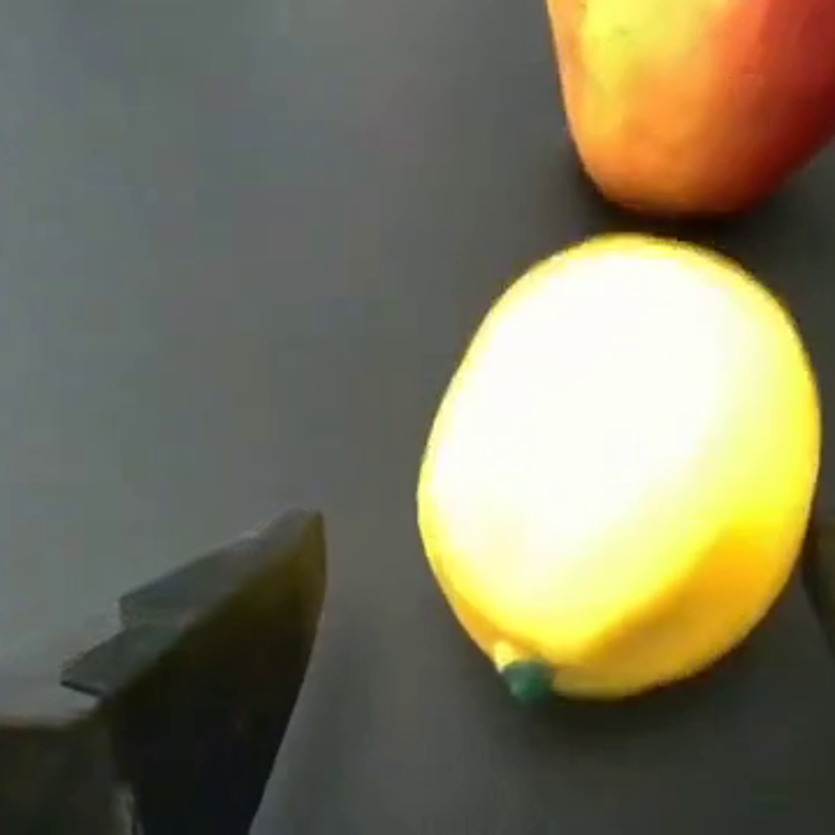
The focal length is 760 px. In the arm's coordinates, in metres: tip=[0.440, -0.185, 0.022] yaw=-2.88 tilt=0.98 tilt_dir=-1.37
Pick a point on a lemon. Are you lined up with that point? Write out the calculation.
Lemon: pixel (627, 465)
Going straight down, the gripper lands at: (567, 556)
Gap right in the image ≈ 0.003 m
Gap up in the image ≈ 0.000 m
Image right, in the arm's axes = (cos(yaw), sin(yaw)) = (cos(-2.88), sin(-2.88)) = (-0.966, -0.259)
Image up, in the arm's axes = (-sin(yaw), cos(yaw)) = (0.259, -0.966)
Move = gap right * image right + gap up * image up = 0.003 * (-0.966, -0.259) + 0.000 * (0.259, -0.966) = (-0.003, -0.001) m
Target = tip + move = (0.440, -0.185) + (-0.003, -0.001) = (0.437, -0.186) m
Distance to move = sqrt((-0.003)^2 + (-0.001)^2) = 0.003 m
Lined up (within 0.02 m)? 0.003 < 0.02, so yes
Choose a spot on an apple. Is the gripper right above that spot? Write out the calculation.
Apple: pixel (724, 93)
Going straight down, the gripper lands at: (567, 556)
Gap right in the image ≈ 0.028 m
Gap up in the image ≈ 0.076 m
Image right, in the arm's axes = (cos(yaw), sin(yaw)) = (cos(-2.88), sin(-2.88)) = (-0.966, -0.259)
Image up, in the arm's axes = (-sin(yaw), cos(yaw)) = (0.259, -0.966)
Move = gap right * image right + gap up * image up = 0.028 * (-0.966, -0.259) + 0.076 * (0.259, -0.966) = (-0.007, -0.081) m
Target = tip + move = (0.440, -0.185) + (-0.007, -0.081) = (0.433, -0.266) m
Distance to move = sqrt((-0.007)^2 + (-0.081)^2) = 0.081 m
Lined up (within 0.02 m)? 0.081 >= 0.02, so no
